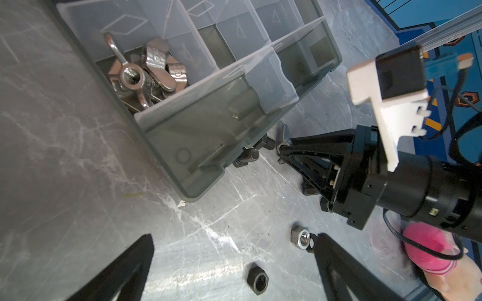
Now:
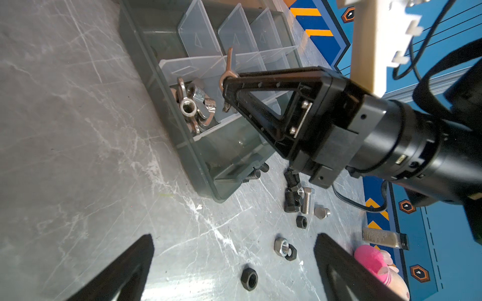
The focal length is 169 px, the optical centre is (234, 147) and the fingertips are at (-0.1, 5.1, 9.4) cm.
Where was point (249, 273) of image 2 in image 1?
[256, 275]
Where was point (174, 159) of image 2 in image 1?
[139, 149]
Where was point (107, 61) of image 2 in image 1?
[23, 33]
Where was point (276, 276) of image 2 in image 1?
[295, 271]
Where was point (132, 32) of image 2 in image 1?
out of view
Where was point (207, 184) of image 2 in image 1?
[172, 182]
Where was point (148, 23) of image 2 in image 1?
out of view
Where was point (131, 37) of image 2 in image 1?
out of view
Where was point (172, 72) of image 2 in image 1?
[100, 28]
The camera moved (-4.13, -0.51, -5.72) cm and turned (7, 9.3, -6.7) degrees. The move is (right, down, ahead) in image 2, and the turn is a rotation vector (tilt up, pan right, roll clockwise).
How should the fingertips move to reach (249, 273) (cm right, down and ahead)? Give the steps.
In image 1: (256, 275)
Lens distortion: small
Without the rotation = (256, 275) rotated by (-7, -9.3, 6.7) degrees = (211, 311)
Shift in x = 211 - 249 = -38 px
Pixels from centre = 211 - 234 = -23 px
Depth = (focal length * move right - pixels from centre * move ahead) / shift = (169 * (-4.13) - (-23) * (-5.72)) / (-38) = (-697.97 - 131.56) / (-38) = -829.53 / (-38) = 21.8 cm
Right of the camera: about 1.9 cm
Down from the camera: about 15.3 cm
Offset = (right, down, depth) - fingertips = (1.9, 15.3, 21.8) - (-0.1, 5.1, 9.4) = (2.0, 10.2, 12.4) cm
Between the fingers? no
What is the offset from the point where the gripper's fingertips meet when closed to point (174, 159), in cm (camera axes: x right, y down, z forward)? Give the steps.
In image 1: (139, 149)
Lens distortion: small
Without the rotation = (139, 149) rotated by (-7, -9.3, 6.7) degrees = (97, 157)
Shift in x = 97 - 174 = -77 px
Pixels from centre = 97 - 234 = -137 px
Depth = (focal length * move right - pixels from centre * move ahead) / shift = (169 * (-4.13) - (-137) * (-5.72)) / (-77) = (-697.97 - 783.64) / (-77) = -1481.61 / (-77) = 19.2 cm
Right of the camera = (x - centre x) * depth / focal length = (174 - 234) * 19.2 / 169 = -6.8 cm
Down from the camera = (y - centre y) * depth / focal length = (159 - 147) * 19.2 / 169 = 1.4 cm
Offset = (right, down, depth) - fingertips = (-6.8, 1.4, 19.2) - (-0.1, 5.1, 9.4) = (-6.7, -3.7, 9.8) cm
Between the fingers? no
